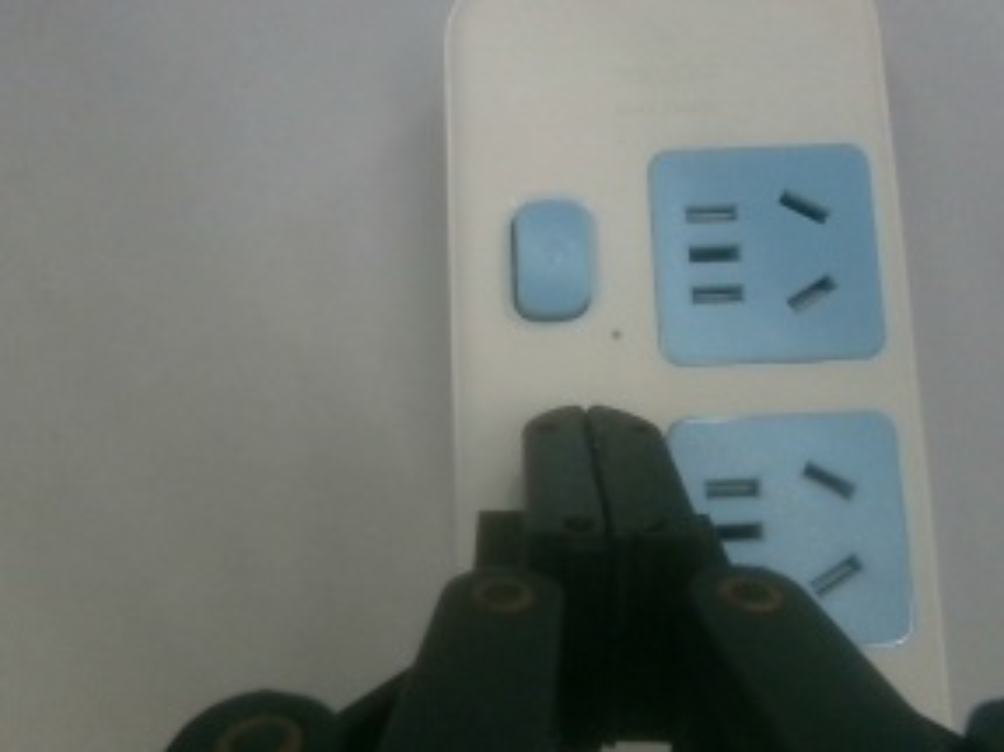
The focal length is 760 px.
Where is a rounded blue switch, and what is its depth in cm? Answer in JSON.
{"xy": [557, 264], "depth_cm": 11.6}
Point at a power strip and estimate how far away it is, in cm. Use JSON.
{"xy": [669, 334], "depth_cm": 11.5}
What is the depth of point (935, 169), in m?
0.15
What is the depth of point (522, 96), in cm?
12.1
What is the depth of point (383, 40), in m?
0.15
